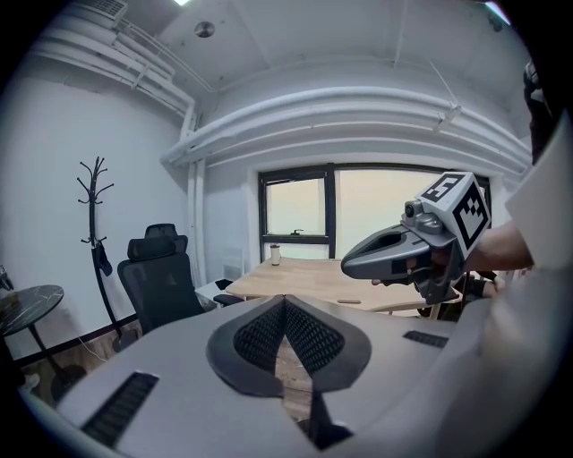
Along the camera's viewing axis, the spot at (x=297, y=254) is 5.5 ft out.
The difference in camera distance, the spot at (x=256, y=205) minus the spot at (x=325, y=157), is 1.4 ft.
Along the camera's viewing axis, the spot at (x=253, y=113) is 2.9 ft out.
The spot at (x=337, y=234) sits 5.0 ft from the camera.
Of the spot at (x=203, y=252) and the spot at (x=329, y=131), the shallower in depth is the spot at (x=329, y=131).
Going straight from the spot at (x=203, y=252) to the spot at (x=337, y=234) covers 5.7 ft.
